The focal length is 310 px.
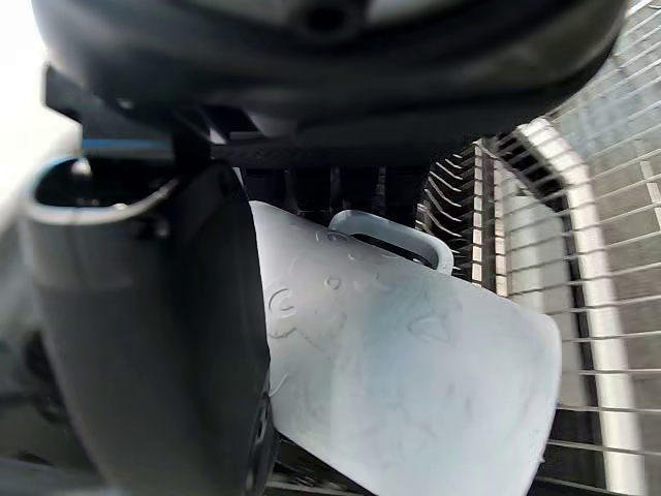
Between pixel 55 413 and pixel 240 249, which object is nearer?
pixel 240 249

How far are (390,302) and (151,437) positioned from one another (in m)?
0.059

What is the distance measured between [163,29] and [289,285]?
6.7 cm

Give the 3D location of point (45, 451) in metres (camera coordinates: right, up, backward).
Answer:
(-0.089, -0.061, -0.095)

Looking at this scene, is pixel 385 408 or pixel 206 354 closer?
pixel 206 354

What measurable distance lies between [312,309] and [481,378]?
0.045 meters

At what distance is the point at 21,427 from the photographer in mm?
97

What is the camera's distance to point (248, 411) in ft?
0.215

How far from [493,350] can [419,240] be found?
5.8cm

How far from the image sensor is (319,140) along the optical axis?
0.058 meters

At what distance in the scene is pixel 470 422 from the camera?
2.78 inches

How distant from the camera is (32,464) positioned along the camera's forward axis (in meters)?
0.093

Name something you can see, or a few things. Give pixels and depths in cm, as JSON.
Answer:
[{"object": "cup", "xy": [413, 373], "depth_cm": 7.5}]

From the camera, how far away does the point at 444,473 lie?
0.226 ft

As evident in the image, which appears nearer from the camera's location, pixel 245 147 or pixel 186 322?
pixel 186 322

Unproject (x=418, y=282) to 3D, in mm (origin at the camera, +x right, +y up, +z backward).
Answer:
(24, -8, -87)

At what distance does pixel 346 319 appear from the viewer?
8.4cm

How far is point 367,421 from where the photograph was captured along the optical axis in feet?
0.240
